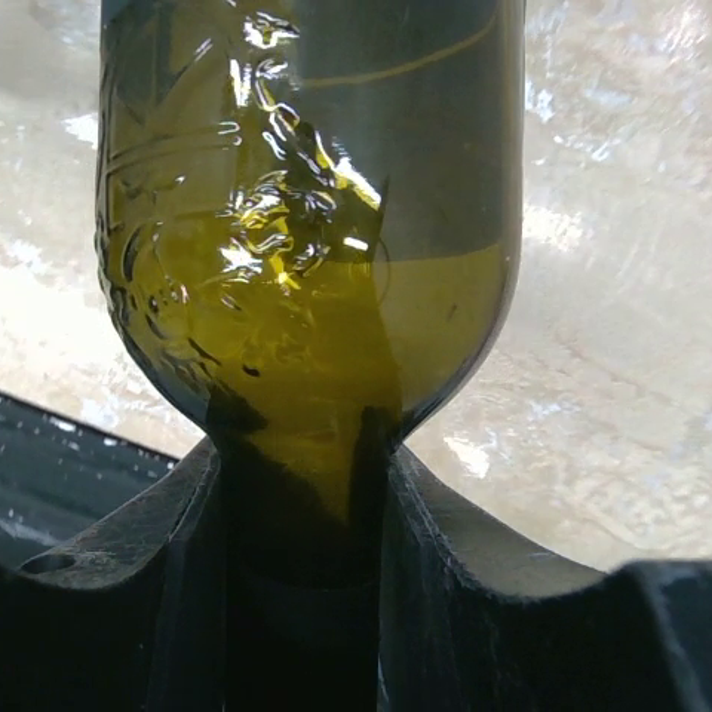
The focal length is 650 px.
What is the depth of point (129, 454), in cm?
33.2
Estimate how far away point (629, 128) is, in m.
0.299
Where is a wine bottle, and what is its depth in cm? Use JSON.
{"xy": [310, 186], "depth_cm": 9.0}
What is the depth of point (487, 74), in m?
0.095
